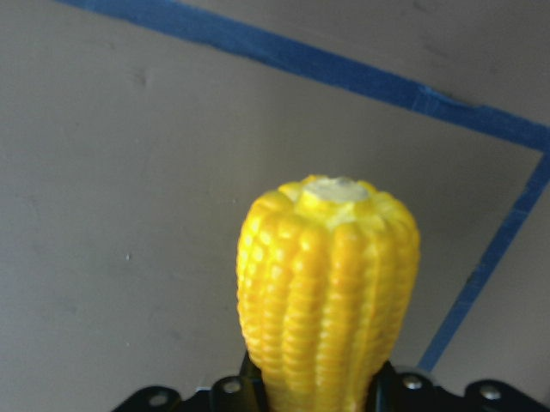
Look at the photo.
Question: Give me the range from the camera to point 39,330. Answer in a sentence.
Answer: The range from the camera to point 39,330 is 16.2 cm.

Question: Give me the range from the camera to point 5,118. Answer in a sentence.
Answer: The range from the camera to point 5,118 is 12.5 cm.

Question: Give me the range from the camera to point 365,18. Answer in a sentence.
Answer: The range from the camera to point 365,18 is 12.6 cm.

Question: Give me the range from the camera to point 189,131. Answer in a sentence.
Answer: The range from the camera to point 189,131 is 13.5 cm.

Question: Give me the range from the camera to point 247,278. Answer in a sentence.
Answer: The range from the camera to point 247,278 is 10.7 cm.

